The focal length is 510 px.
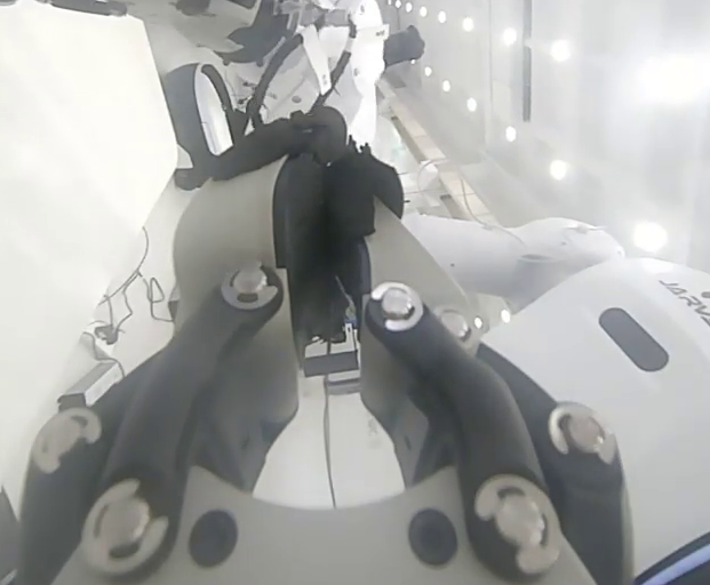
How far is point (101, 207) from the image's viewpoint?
545mm

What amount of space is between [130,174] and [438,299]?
2.053 ft

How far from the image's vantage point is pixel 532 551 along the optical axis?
6.5cm

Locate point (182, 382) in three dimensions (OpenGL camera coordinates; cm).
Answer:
(-2.6, -1.2, -8.1)

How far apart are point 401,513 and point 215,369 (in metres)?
0.034

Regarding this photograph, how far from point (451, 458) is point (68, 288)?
0.487 meters

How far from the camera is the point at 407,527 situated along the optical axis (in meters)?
0.069

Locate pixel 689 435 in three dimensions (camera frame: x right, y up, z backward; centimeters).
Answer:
(22.3, -8.7, -38.3)

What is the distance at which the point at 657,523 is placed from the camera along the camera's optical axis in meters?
0.380

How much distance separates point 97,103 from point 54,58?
0.087 metres

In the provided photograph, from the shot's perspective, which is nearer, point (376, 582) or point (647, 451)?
point (376, 582)

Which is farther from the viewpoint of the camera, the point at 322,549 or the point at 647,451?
the point at 647,451

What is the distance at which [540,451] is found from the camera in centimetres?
8.1

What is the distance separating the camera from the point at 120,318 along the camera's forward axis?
6.590ft

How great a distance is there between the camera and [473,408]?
0.261ft

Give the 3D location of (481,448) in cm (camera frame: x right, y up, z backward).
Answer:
(1.6, -1.9, -7.5)

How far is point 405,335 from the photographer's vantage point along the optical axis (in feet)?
0.292

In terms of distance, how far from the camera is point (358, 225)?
0.361 feet

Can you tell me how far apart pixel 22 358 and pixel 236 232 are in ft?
1.270
